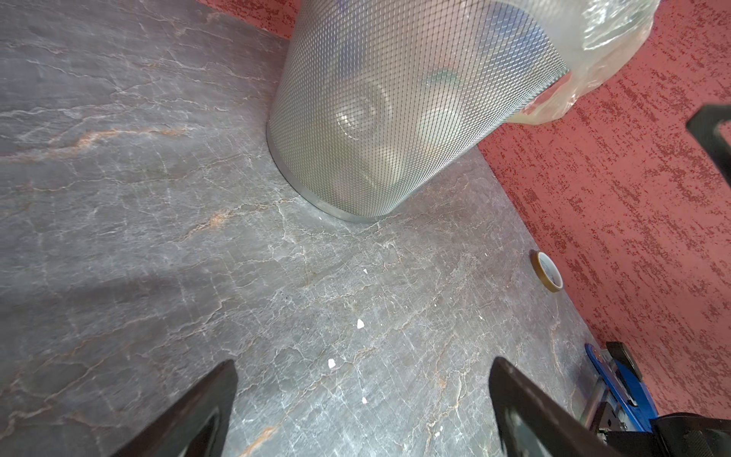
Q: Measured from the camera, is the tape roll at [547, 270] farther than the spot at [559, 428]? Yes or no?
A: yes
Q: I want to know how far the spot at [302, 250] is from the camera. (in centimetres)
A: 27.3 cm
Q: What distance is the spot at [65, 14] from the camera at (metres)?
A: 0.252 m
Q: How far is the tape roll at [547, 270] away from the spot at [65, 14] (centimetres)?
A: 86.5 cm
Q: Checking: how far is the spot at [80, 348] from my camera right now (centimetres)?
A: 15.6 cm
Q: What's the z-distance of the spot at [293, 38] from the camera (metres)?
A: 0.254 m
